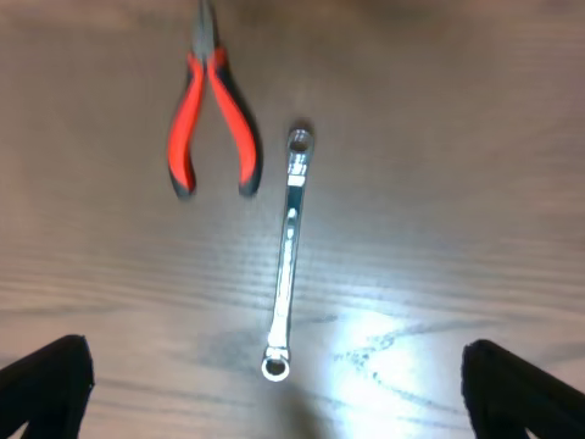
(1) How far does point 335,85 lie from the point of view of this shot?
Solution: 22.4 cm.
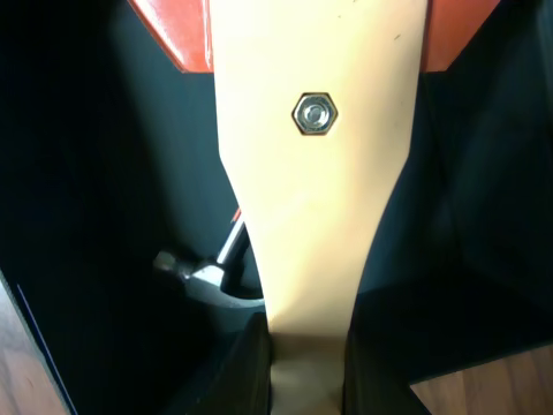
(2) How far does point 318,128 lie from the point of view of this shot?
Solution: 6.0 cm.
